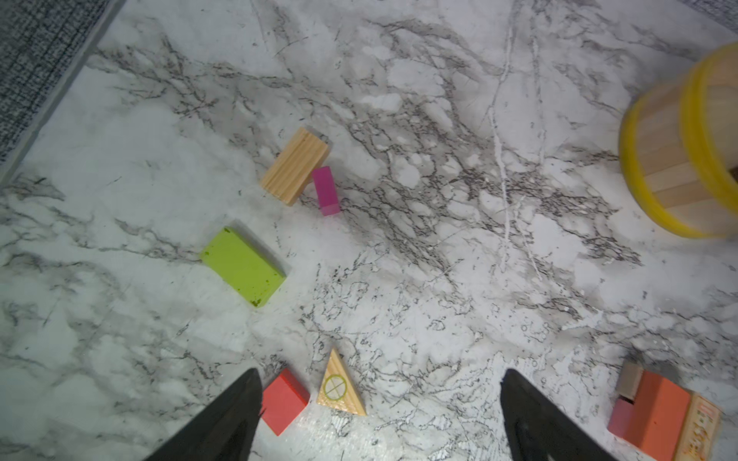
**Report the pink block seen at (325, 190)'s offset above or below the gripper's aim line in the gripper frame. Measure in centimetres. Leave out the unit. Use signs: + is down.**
-2.7

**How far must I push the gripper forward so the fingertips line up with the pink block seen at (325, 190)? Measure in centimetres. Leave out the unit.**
13.6

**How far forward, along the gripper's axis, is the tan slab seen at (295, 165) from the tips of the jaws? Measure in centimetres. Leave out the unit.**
16.1

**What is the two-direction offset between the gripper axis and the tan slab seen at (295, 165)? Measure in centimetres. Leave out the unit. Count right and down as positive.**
(-6.9, -4.0)

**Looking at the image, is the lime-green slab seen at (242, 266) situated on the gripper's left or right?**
left

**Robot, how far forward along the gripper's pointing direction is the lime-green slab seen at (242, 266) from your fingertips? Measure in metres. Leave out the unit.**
0.111

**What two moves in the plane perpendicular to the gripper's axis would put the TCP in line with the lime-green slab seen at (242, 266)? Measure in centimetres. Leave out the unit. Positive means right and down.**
(-10.6, 2.3)

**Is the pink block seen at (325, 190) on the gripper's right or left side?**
left

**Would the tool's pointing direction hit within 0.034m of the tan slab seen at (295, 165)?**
no

